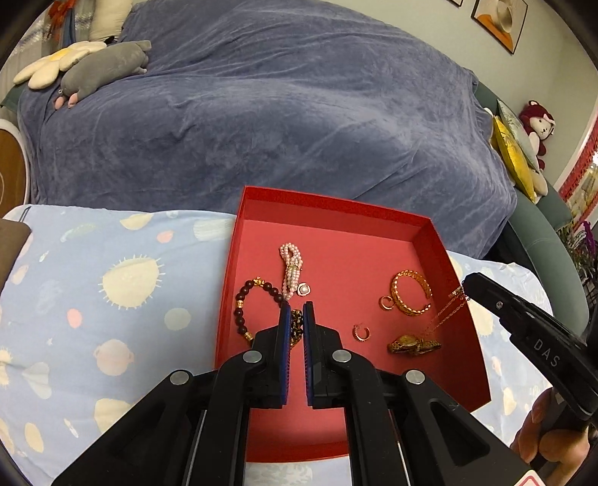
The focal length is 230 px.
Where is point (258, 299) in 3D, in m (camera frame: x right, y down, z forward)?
(-0.037, 0.052, 0.211)

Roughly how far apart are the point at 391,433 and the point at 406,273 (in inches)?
9.87

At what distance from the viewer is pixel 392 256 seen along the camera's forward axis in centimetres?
28.4

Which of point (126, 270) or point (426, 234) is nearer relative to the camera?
point (126, 270)

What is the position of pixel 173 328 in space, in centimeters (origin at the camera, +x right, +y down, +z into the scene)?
(-10.7, 7.2, 17.1)

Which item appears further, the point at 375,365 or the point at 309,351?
the point at 375,365

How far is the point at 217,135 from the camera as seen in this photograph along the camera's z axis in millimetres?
561

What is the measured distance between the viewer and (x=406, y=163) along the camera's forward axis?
0.657m

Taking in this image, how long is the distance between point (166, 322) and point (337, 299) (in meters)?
0.164

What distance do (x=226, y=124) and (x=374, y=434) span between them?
2.156 ft

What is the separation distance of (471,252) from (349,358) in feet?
3.467

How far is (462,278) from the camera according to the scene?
30.2cm

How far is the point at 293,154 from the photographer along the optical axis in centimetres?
61.4

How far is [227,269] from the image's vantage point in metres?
0.170

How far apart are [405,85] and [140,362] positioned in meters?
1.255

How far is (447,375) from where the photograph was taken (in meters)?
0.190

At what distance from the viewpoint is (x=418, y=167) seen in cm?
66.6

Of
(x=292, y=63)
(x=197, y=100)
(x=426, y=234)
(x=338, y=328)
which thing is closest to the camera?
(x=338, y=328)

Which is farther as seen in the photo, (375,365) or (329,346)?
(375,365)

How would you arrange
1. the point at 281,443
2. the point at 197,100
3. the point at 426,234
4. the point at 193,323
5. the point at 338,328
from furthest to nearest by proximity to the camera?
1. the point at 197,100
2. the point at 426,234
3. the point at 338,328
4. the point at 193,323
5. the point at 281,443

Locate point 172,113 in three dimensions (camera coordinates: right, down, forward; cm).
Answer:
(-34.9, -36.2, 51.1)

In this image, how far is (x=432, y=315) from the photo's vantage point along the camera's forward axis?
0.238 m

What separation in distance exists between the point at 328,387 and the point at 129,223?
0.865 feet
